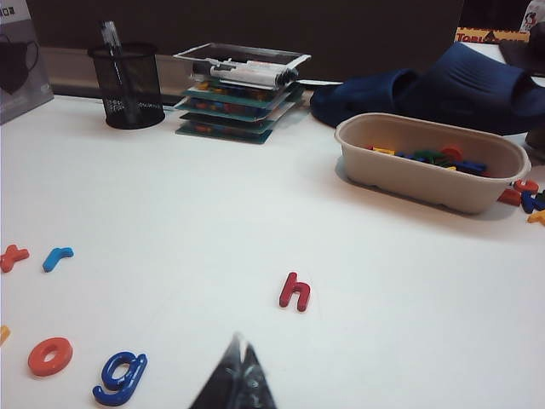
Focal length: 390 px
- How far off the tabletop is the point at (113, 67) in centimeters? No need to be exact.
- 8cm
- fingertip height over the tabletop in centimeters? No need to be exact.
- 14cm
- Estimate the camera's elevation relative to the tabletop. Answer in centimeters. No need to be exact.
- 22cm
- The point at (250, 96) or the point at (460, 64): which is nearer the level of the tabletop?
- The point at (250, 96)
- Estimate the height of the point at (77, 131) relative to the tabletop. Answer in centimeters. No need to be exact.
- 0cm
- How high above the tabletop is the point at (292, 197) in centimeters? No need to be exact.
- 0cm
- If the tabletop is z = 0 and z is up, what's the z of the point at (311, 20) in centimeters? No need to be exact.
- 12cm
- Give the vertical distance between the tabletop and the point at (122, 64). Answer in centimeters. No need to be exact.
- 9cm
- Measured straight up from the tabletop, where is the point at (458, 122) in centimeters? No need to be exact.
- 5cm
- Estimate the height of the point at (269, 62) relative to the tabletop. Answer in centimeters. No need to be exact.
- 7cm
